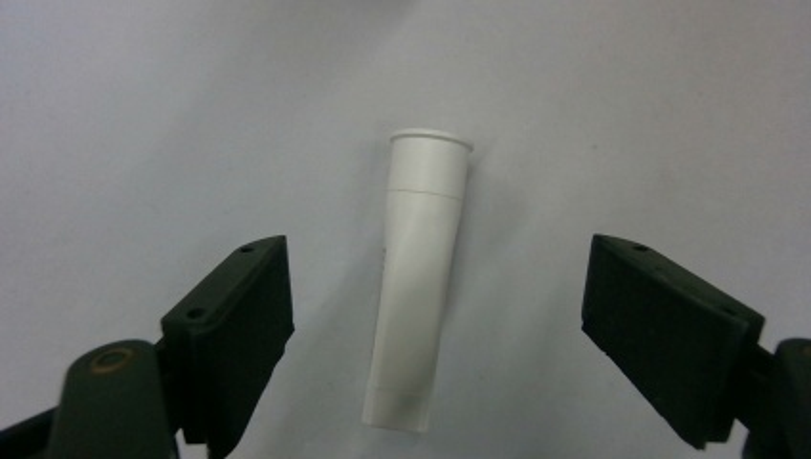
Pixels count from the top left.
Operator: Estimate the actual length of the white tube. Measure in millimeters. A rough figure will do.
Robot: Around 91 mm long.
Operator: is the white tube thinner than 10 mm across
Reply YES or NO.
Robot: NO
